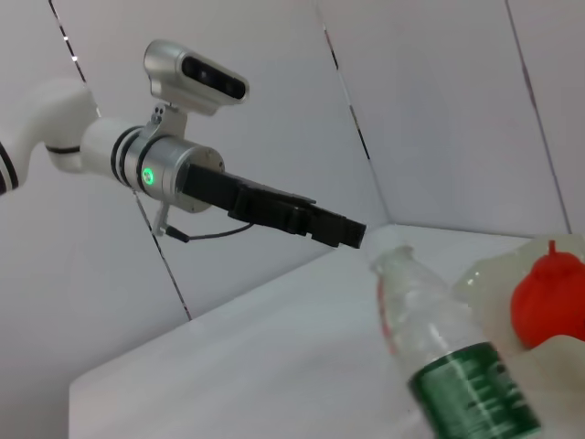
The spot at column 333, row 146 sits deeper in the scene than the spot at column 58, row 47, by 168 mm.
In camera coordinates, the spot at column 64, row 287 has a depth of 854 mm.
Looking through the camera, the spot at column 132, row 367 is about 800 mm away.
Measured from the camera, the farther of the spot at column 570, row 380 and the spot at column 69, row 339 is the spot at column 69, row 339.
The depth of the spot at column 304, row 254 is 985 mm.
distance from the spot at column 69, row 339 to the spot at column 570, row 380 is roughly 717 mm
